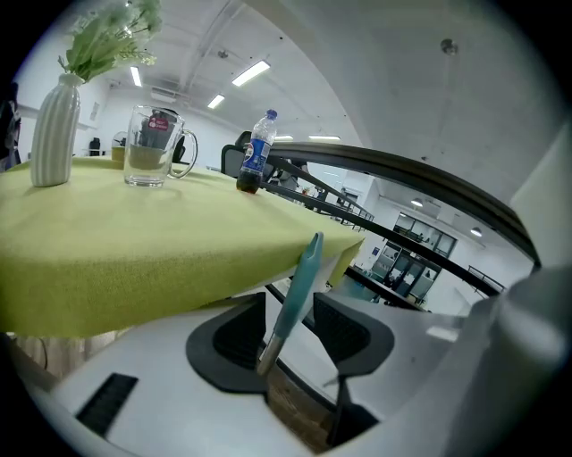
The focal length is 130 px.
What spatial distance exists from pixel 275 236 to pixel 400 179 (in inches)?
17.11

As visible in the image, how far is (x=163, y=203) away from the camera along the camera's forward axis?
101 millimetres

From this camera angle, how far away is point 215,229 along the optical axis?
0.320 feet

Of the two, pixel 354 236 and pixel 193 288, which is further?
pixel 354 236

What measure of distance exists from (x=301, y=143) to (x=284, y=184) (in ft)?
5.035

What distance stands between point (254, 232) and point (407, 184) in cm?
45.5

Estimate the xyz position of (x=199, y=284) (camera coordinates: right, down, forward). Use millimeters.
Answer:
(-50, 32, 65)

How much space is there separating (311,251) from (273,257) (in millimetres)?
35

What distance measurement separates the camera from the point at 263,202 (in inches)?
10.78

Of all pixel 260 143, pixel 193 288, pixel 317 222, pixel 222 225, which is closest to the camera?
pixel 193 288

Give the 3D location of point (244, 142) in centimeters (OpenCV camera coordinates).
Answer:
(-36.7, -71.9, 99.2)

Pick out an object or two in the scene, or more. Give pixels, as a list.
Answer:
- table [134,241]

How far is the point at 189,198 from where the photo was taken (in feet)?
0.461

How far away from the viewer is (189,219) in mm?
97

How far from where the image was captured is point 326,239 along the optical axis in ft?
0.541

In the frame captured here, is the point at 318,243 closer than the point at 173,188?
Yes

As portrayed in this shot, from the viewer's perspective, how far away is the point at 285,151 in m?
0.612

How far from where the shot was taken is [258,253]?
9.7 cm
